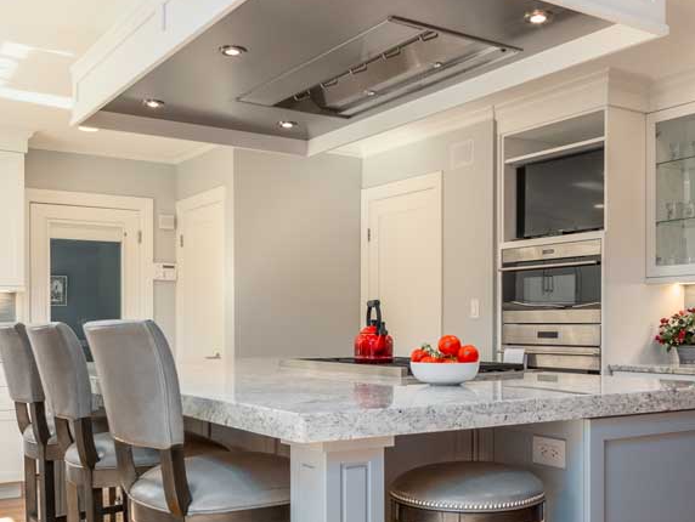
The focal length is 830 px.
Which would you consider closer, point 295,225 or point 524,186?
point 524,186

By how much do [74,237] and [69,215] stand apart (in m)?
0.16

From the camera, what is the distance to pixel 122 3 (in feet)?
11.4

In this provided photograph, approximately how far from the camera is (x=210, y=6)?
2.41 metres

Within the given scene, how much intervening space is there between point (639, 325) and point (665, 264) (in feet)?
1.14

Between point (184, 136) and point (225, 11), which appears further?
point (184, 136)

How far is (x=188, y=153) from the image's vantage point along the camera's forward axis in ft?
20.5

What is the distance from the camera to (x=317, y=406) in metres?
1.77

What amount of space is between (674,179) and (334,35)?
2.60 m

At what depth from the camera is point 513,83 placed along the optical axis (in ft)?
8.66

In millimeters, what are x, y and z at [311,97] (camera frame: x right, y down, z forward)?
(-129, -591, 3116)

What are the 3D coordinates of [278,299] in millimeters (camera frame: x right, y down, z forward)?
(-473, 272, 5773)

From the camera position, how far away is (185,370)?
3209mm

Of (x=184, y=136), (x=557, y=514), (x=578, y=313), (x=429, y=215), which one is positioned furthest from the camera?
(x=429, y=215)

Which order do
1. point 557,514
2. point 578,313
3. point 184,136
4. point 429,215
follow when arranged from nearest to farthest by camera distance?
point 557,514
point 184,136
point 578,313
point 429,215

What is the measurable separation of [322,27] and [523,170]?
2633 millimetres

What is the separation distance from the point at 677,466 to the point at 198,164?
4.66 m

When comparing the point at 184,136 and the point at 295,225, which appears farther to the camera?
the point at 295,225

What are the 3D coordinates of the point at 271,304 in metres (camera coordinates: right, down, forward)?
(-0.52, 0.30, 5.74)

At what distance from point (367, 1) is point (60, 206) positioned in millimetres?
4379

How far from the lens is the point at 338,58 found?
8.75ft

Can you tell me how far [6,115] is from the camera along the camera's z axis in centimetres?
520

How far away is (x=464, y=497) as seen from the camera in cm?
185
